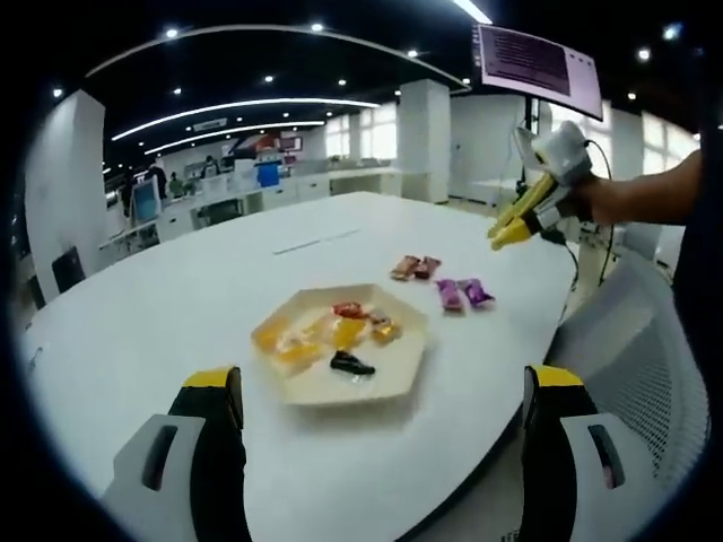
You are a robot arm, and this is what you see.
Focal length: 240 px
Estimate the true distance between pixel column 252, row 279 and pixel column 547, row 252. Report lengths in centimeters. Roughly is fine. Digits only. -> 74
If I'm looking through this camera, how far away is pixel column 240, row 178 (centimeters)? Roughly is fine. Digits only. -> 206
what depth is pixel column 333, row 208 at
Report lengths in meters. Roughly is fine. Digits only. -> 1.01
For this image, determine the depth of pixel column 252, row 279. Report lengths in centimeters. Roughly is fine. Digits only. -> 45
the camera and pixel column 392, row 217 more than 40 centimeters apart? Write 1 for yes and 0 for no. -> 1
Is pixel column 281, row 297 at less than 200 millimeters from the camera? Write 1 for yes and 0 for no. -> 0
